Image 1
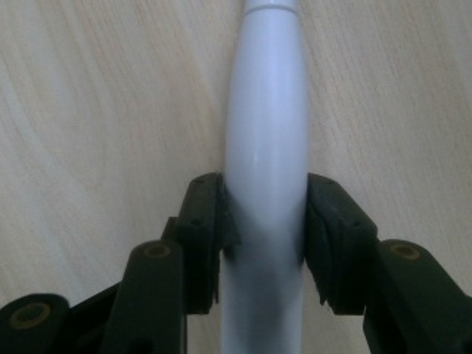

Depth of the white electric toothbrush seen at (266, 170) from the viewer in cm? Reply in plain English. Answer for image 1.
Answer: Roughly 8 cm from the viewpoint.
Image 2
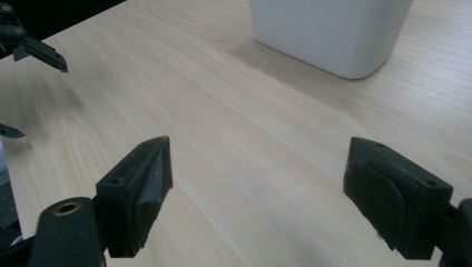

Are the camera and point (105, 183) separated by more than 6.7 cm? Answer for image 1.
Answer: yes
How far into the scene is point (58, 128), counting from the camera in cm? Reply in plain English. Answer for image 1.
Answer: About 11 cm from the camera.
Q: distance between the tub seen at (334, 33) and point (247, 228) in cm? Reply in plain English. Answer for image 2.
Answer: About 17 cm, straight-line.
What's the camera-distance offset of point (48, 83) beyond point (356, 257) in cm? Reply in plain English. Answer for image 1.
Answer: That's about 4 cm.
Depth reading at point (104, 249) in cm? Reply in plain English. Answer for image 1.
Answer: It's about 11 cm away.
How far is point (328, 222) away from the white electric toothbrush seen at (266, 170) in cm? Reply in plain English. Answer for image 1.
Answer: Looks like 2 cm.
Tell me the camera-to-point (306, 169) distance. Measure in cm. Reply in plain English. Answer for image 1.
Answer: Close to 9 cm.
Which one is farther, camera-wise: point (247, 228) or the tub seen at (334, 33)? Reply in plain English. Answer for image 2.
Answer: The tub seen at (334, 33) is deeper.
